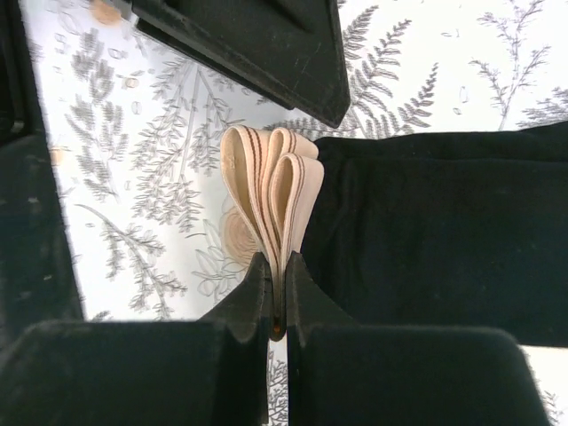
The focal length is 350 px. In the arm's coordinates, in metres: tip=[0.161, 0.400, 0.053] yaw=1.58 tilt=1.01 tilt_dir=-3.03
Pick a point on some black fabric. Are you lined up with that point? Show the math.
Black fabric: pixel (437, 228)
Spot straight below the gripper: (293, 261)
Offset right in the image ≈ 0.071 m
Offset up in the image ≈ 0.015 m
Image right, in the arm's axes = (cos(yaw), sin(yaw)) = (cos(1.58), sin(1.58)) = (-0.009, 1.000)
Image up, in the arm's axes = (-sin(yaw), cos(yaw)) = (-1.000, -0.009)
Move = offset right · image right + offset up · image up = 0.071 · (-0.009, 1.000) + 0.015 · (-1.000, -0.009) = (-0.016, 0.071) m
Goal = tip + move = (0.161, 0.400) + (-0.016, 0.071) = (0.145, 0.471) m
Length of the move = √((-0.016)² + 0.071²) = 0.073 m
Lined up (within 0.02 m)? 0.073 ≥ 0.02, so no
